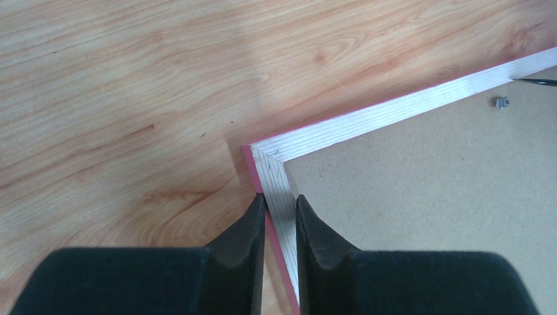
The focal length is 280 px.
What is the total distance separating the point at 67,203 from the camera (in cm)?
12.7

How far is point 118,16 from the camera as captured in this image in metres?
0.130

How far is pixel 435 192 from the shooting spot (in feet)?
0.649

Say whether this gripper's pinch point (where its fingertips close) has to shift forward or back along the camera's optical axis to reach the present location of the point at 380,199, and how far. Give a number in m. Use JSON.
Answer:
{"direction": "forward", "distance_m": 0.034}

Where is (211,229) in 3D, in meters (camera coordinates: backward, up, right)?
(-0.151, -0.037, -0.039)

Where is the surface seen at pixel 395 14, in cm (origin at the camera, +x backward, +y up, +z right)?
(-18.7, 9.7, 7.4)

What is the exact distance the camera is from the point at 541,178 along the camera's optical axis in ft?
0.780

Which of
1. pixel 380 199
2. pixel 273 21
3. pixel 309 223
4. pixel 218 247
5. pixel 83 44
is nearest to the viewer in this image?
pixel 218 247

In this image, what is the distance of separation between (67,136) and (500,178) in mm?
284

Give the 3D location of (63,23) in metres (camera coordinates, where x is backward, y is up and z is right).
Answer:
(-0.122, 0.060, -0.096)

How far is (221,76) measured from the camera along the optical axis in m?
0.148

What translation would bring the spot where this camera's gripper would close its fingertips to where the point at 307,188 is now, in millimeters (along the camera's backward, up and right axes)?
(-16, 2, 14)

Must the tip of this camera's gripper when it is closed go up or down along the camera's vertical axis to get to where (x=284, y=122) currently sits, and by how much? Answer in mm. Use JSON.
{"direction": "up", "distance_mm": 40}

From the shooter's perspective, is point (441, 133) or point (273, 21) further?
point (441, 133)

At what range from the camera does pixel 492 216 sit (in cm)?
21.9

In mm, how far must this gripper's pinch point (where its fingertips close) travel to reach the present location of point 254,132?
38

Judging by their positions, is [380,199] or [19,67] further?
[380,199]

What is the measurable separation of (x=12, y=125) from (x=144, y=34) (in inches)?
2.67

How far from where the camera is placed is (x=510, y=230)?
8.94 inches

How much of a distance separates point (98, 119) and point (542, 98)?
0.321 meters

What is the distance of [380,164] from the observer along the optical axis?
18.1 centimetres

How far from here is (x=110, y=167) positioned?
132 millimetres

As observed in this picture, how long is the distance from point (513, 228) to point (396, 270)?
0.869 feet

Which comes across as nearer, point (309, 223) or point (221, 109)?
point (309, 223)

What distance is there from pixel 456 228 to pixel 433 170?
1.92 inches

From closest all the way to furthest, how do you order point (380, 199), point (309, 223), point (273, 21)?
point (309, 223) → point (273, 21) → point (380, 199)

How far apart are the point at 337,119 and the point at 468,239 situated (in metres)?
0.146
